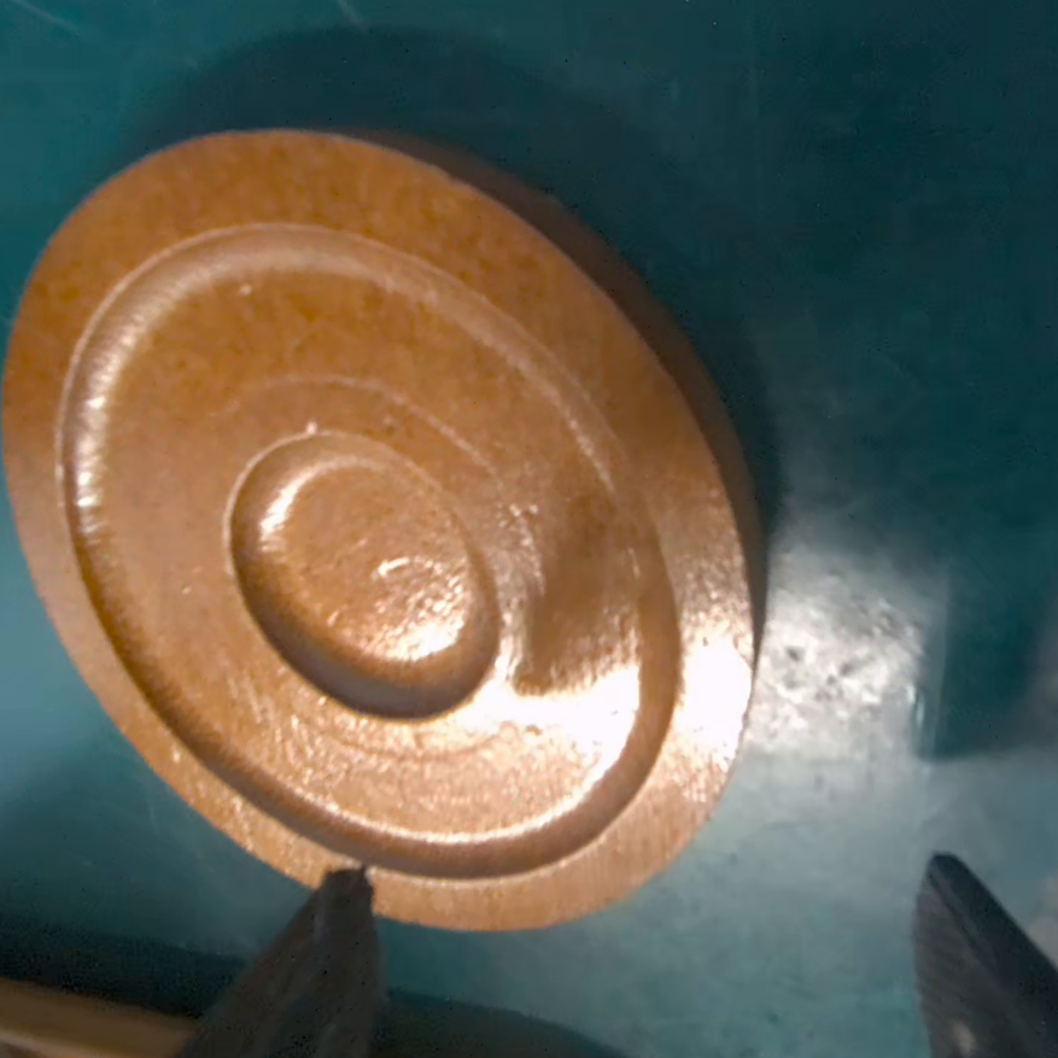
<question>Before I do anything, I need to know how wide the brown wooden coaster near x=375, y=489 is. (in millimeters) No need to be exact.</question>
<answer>Around 109 millimetres.</answer>
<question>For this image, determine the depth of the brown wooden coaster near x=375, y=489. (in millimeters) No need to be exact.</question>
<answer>Around 106 millimetres.</answer>
